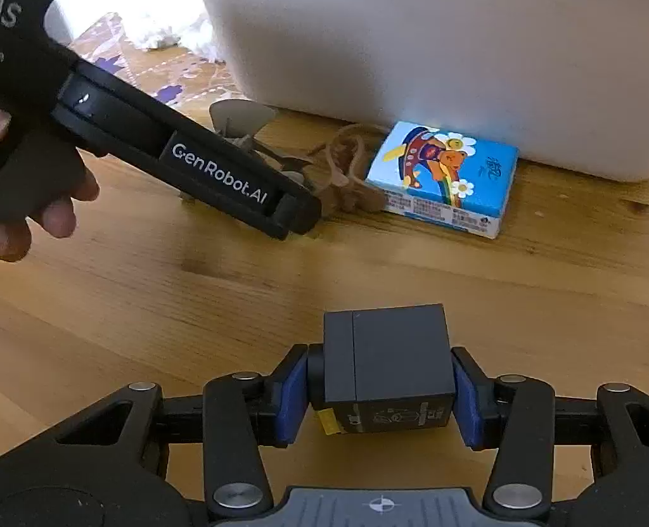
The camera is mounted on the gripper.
Tell me if the dark grey box seen at x=384, y=361 is farther away than the spot at x=451, y=235.
(A) Yes
(B) No

B

If you stretched a string from the dark grey box seen at x=384, y=361 straight to the spot at x=451, y=235, how long would it be?
(A) 0.122 m
(B) 0.202 m

A

Estimate the real-world distance between the spot at x=466, y=37 and the spot at x=481, y=410.
(A) 0.270 m
(B) 0.162 m

B

For this image, determine the depth of the spot at x=578, y=371.
(A) 0.095 m
(B) 0.052 m
(C) 0.175 m
(D) 0.028 m

C

